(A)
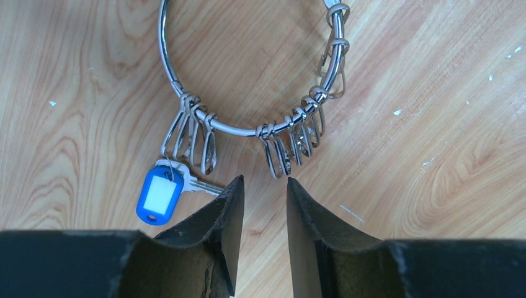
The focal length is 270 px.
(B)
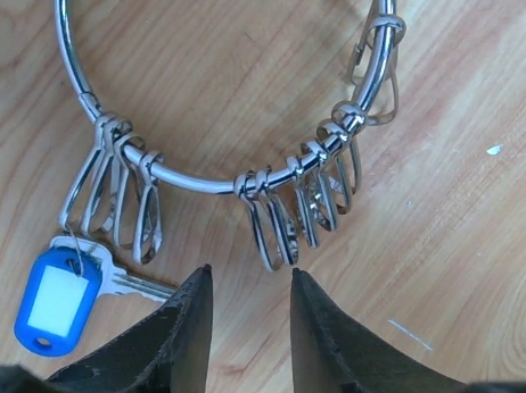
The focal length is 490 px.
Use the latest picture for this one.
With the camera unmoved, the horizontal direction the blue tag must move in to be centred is right.
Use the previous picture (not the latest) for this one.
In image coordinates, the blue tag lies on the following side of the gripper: left.
